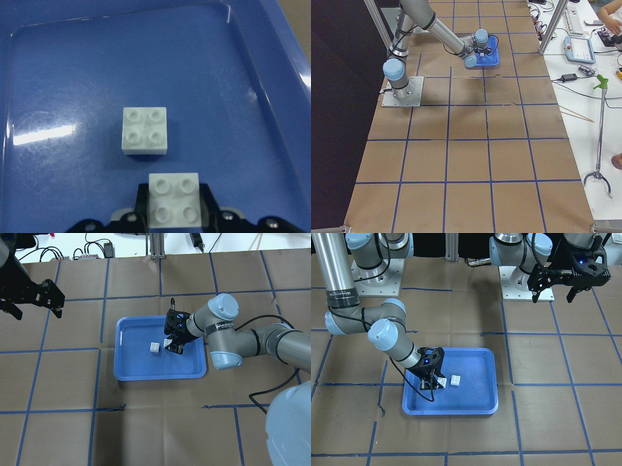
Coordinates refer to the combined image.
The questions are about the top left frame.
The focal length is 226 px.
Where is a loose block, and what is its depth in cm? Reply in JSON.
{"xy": [145, 130], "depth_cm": 16.2}
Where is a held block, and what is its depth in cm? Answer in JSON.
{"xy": [174, 206], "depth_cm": 13.9}
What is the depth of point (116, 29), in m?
0.219
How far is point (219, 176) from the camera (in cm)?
17.0
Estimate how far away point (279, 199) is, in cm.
16.5
